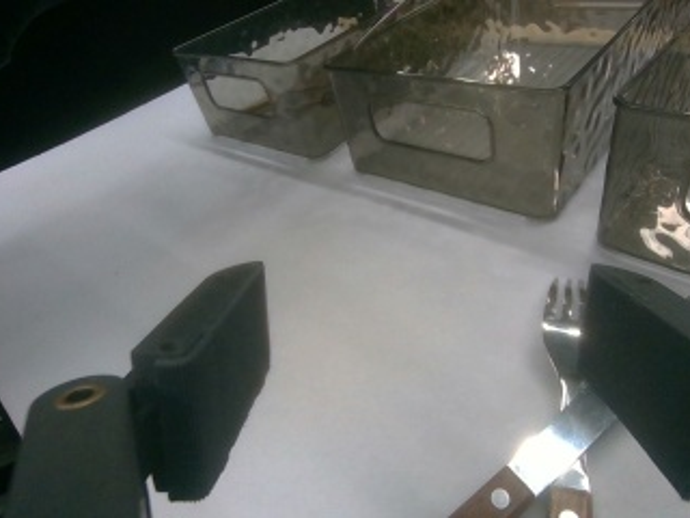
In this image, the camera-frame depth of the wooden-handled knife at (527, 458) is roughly 0.153 m.
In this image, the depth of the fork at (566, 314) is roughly 0.191 m.
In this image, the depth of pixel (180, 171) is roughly 0.403 m.
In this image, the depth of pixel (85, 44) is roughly 0.646 m.
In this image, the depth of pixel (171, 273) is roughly 0.300 m.
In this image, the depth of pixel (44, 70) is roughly 0.654 m.
